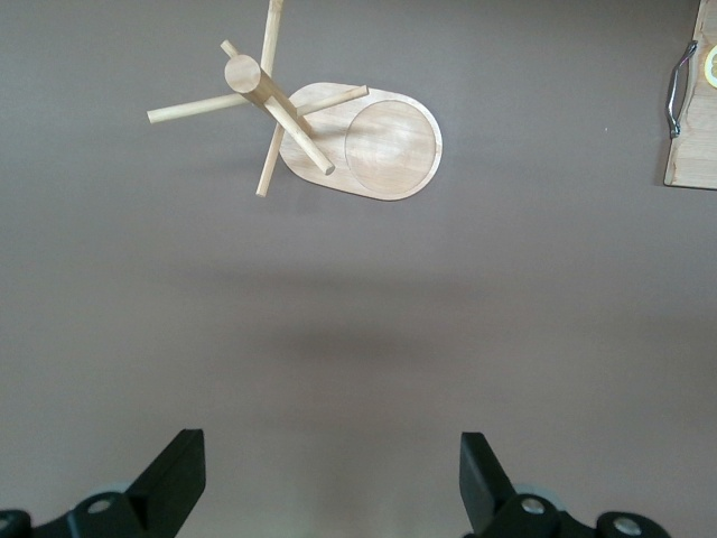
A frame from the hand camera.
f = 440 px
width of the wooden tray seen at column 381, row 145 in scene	6.6 inches.
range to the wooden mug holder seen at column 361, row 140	21.9 inches.
